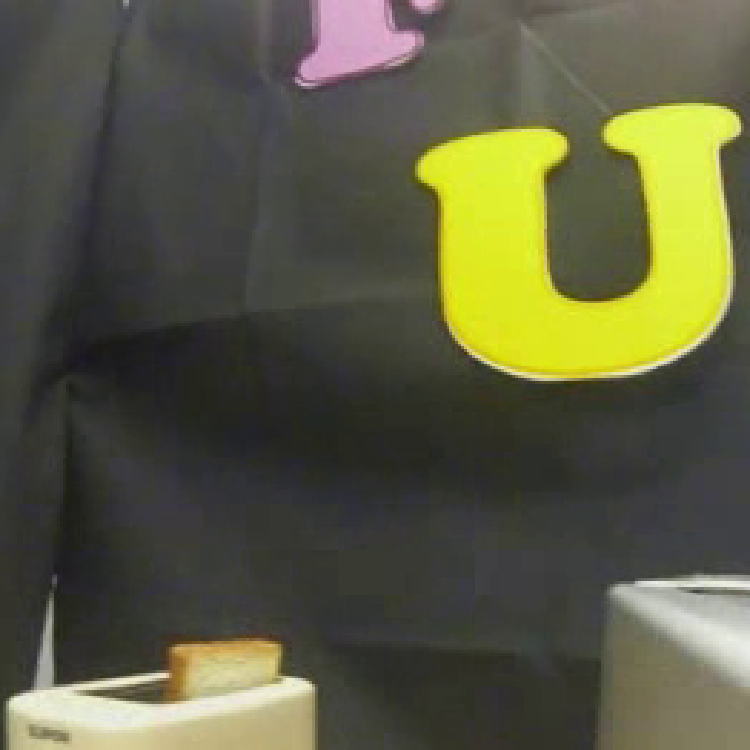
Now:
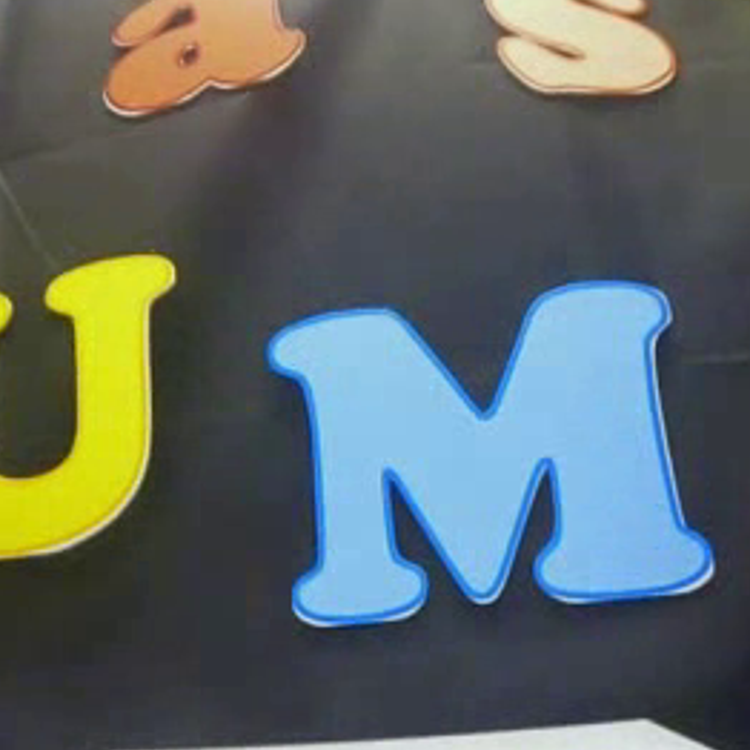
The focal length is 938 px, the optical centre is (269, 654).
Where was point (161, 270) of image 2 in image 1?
[725, 118]
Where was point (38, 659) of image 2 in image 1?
[610, 491]
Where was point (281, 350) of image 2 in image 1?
out of view
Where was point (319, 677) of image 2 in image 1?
out of view
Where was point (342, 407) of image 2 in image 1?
out of view
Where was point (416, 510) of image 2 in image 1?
out of view
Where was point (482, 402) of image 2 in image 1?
out of view
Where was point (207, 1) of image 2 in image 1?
out of view
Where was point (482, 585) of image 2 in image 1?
out of view
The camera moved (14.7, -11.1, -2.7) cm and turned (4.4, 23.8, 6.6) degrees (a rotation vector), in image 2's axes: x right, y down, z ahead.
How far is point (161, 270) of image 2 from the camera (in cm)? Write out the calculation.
In image 1: (725, 118)
Lens distortion: too large to triangulate
Depth ~ 79.3 cm
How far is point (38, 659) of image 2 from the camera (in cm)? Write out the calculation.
In image 1: (610, 491)
Lens distortion: too large to triangulate
Depth ~ 79.7 cm
